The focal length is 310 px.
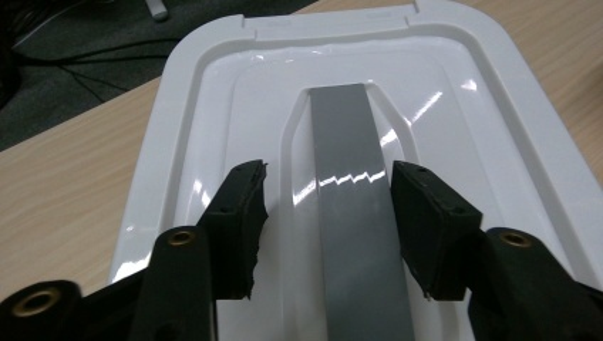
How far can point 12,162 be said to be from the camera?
0.297m

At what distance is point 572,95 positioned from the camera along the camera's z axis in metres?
0.292

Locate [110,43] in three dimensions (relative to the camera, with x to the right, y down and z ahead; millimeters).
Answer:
(-865, -577, 1383)

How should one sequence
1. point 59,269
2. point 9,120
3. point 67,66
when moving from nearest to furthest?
point 59,269 < point 9,120 < point 67,66

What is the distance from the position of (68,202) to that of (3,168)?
0.290 ft

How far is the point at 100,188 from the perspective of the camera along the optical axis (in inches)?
10.88

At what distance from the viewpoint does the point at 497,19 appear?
349mm

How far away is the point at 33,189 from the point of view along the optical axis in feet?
0.920

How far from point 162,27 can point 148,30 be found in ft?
0.214

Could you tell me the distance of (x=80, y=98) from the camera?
4.047 ft

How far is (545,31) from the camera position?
33.5 cm

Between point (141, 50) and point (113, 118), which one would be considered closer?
point (113, 118)

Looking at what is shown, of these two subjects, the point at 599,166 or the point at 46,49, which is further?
the point at 46,49

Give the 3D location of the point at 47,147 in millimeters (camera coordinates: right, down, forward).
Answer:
(-252, -24, 304)

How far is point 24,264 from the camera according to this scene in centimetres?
24.6

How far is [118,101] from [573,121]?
0.447 m

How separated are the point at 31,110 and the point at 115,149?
1.305 m
